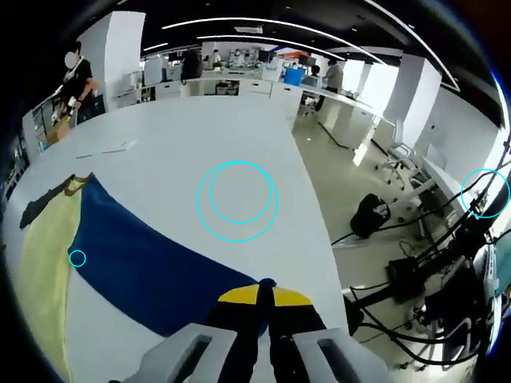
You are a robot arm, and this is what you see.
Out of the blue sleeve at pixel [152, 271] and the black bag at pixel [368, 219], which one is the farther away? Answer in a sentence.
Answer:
The black bag is further.
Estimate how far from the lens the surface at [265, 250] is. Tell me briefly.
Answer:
Maybe 21 centimetres.
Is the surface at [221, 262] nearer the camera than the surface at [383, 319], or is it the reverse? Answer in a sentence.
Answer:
The surface at [221, 262] sits closer.
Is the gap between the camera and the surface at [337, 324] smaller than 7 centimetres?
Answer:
no
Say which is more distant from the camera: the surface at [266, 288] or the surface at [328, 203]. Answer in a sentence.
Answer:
The surface at [328, 203] is the farther one.
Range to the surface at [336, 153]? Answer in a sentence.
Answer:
Its depth is about 220 centimetres.
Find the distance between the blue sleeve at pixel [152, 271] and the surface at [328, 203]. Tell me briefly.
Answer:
148 centimetres
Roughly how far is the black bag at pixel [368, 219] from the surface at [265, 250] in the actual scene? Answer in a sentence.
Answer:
I get 120 centimetres.
